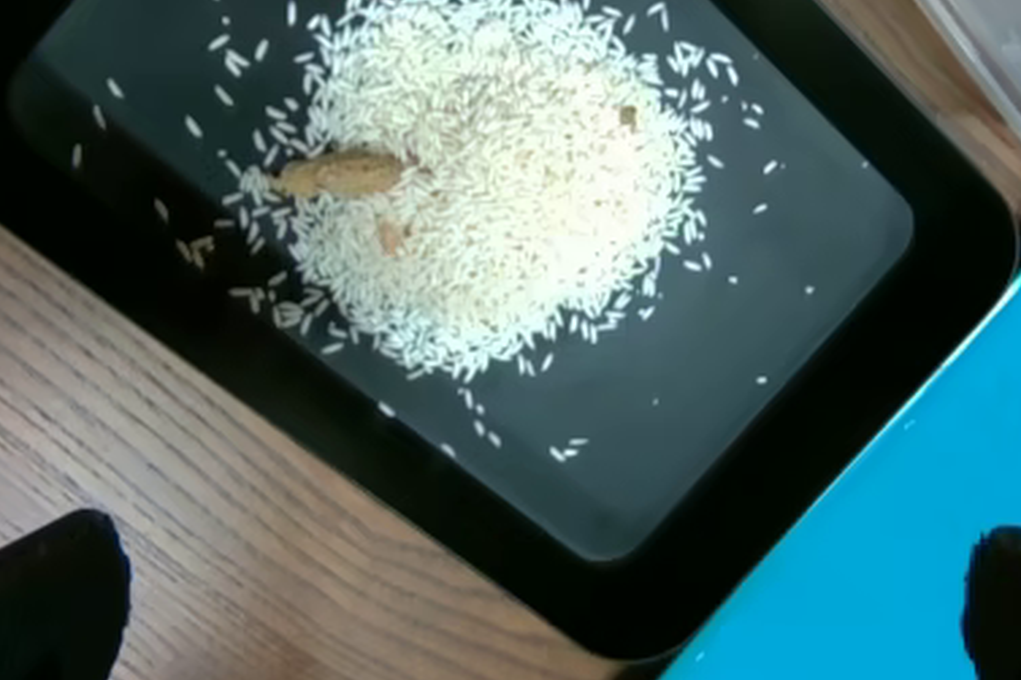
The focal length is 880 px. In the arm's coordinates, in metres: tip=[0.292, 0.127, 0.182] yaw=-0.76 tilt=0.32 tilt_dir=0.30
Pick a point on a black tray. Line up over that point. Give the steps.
Black tray: pixel (724, 399)
Where the gripper would land: (450, 254)
Error right in the picture ~ 0.092 m
Error up in the picture ~ -0.053 m
Picture right, in the arm's axes = (cos(yaw), sin(yaw)) = (cos(-0.76), sin(-0.76)) = (0.725, -0.689)
Picture up, in the arm's axes = (-sin(yaw), cos(yaw)) = (0.689, 0.725)
Move = error right * picture right + error up * picture up = 0.092 * (0.725, -0.689) + (-0.053) * (0.689, 0.725) = (0.030, -0.102) m
Goal = tip + move = (0.292, 0.127) + (0.030, -0.102) = (0.322, 0.025) m
Distance to move = sqrt(0.030**2 + (-0.102)**2) = 0.106 m
Lined up to begin with (within 0.02 m)? 0.106 >= 0.02, so no
